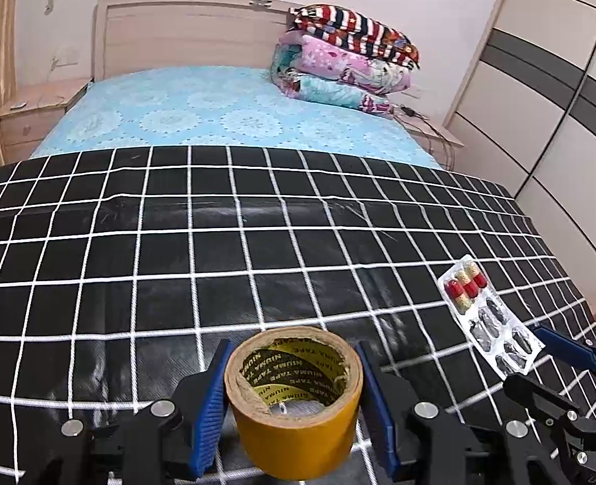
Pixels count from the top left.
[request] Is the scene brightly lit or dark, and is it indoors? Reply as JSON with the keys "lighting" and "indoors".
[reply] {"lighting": "bright", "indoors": true}
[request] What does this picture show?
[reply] A robot gripper holds a roll of tape above a black surface with a white grid, with a blister pack of capsules to the right and a bed with folded bedding behind.
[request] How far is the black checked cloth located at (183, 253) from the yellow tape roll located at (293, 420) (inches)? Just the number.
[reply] 8.0
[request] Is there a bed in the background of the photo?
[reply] Yes, there is.
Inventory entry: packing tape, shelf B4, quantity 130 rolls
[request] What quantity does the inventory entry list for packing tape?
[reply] 130 rolls
